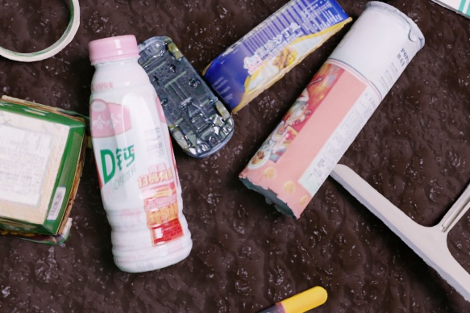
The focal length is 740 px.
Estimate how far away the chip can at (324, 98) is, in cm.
70.7
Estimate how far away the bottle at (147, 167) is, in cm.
63.5
